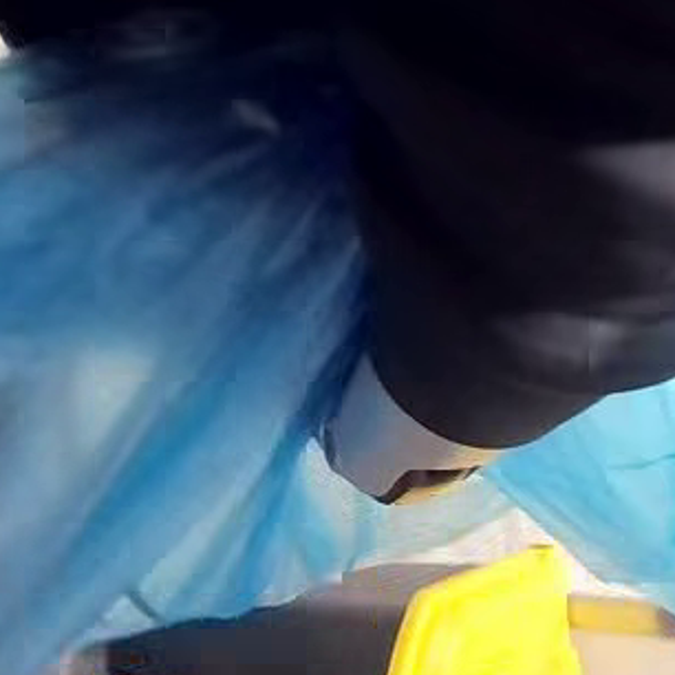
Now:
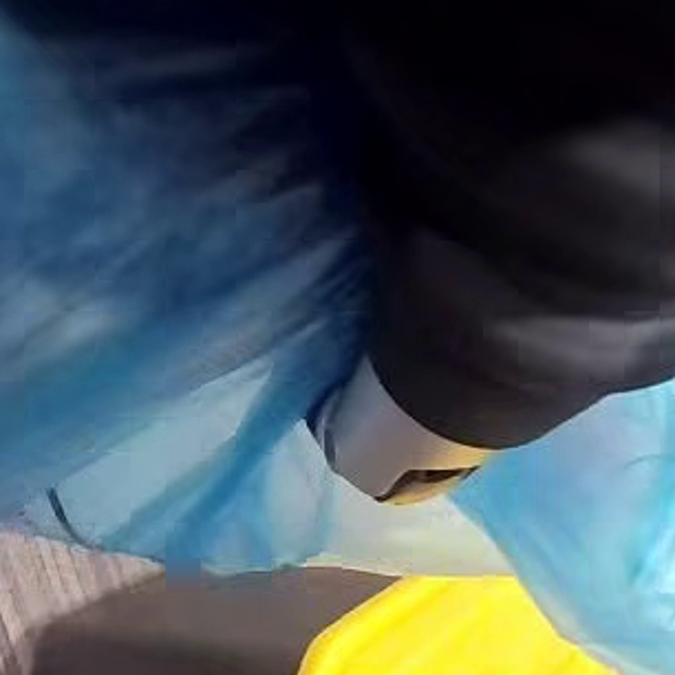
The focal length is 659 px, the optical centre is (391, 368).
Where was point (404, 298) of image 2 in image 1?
on the gripper
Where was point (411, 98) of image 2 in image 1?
on the gripper
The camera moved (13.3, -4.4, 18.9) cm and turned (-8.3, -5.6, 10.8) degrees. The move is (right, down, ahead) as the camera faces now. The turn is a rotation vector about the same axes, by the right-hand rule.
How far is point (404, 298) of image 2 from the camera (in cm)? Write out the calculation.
In image 1: it moves with the camera, so can't triangulate
Estimated depth ≈ 7.5 cm
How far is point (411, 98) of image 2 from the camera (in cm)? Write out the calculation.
In image 1: it moves with the camera, so can't triangulate
Estimated depth ≈ 6.0 cm
